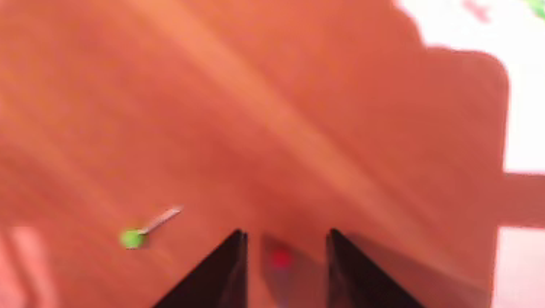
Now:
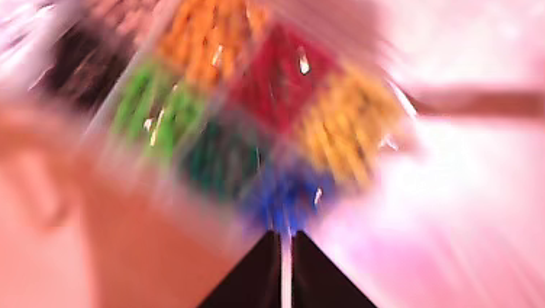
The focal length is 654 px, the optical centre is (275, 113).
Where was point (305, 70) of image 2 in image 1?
out of view
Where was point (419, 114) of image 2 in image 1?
out of view
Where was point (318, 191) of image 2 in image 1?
out of view
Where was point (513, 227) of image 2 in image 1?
out of view
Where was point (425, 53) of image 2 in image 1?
out of view
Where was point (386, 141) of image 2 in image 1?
out of view
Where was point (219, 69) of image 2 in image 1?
out of view
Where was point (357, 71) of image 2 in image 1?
out of view
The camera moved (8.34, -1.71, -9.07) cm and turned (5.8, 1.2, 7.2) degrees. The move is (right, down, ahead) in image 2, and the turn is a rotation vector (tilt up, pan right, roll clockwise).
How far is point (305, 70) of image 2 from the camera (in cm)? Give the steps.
Same point in image 1: out of view, so can't triangulate
Depth by eye ≈ 19.6 cm
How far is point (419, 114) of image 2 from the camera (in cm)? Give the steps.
Same point in image 1: out of view, so can't triangulate
Depth by eye ≈ 20.7 cm
